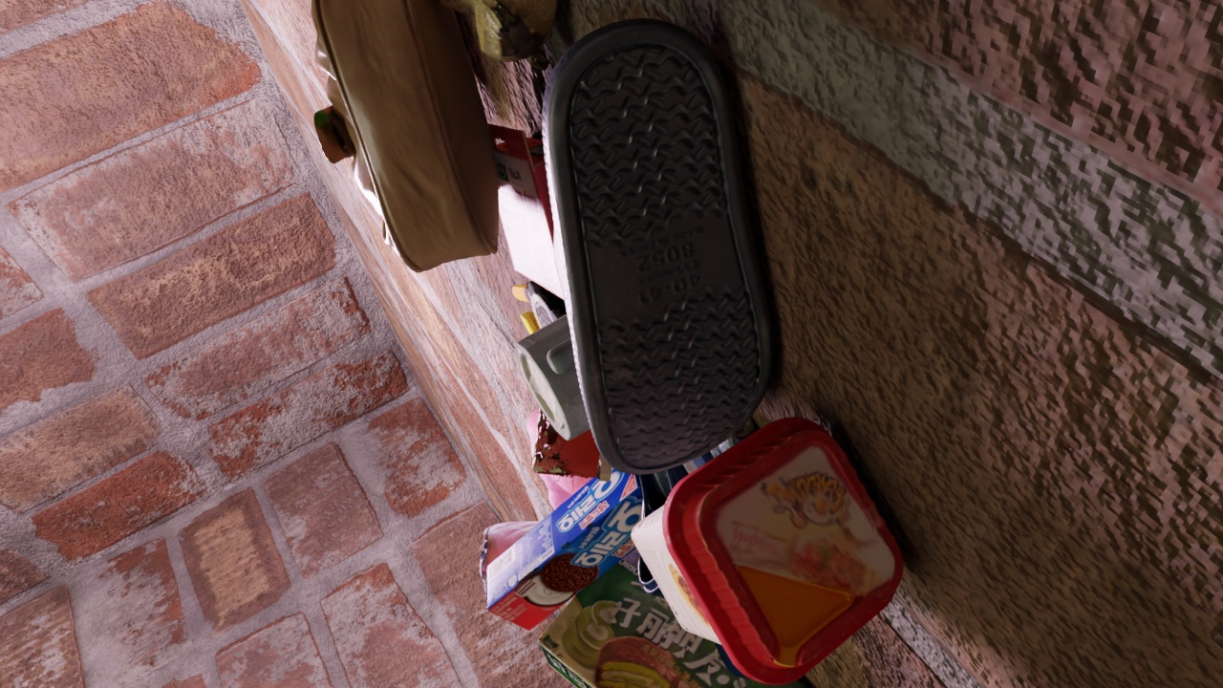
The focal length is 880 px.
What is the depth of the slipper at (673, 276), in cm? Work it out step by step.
Opposite edges: (624, 20), (696, 457)
Physical span parallel to the image plane: about 24.0 cm
Span in pixels = sqrt((696 - 624)^2 + (457 - 20)^2) = 443 px
Depth = focal length * physical span / span in pixels = 880 * 24.0 / 443 = 47.7 cm
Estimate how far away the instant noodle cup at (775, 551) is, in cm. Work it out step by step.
Opposite edges: (715, 457), (837, 647)
Physical span parallel to the image plane: about 12.9 cm
Span in pixels = sqrt((837 - 715)^2 + (647 - 457)^2) = 226 px
Depth = focal length * physical span / span in pixels = 880 * 12.9 / 226 = 50.2 cm
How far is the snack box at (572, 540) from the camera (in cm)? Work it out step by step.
Opposite edges: (488, 609), (640, 489)
Physical span parallel to the image plane: about 18.0 cm
Span in pixels = sqrt((640 - 488)^2 + (609 - 489)^2) = 194 px
Depth = focal length * physical span / span in pixels = 880 * 18.0 / 194 = 81.6 cm
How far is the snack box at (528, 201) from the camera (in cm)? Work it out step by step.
Opposite edges: (512, 128), (539, 285)
Physical span parallel to the image plane: about 12.0 cm
Span in pixels = sqrt((539 - 512)^2 + (285 - 128)^2) = 159 px
Depth = focal length * physical span / span in pixels = 880 * 12.0 / 159 = 66.4 cm
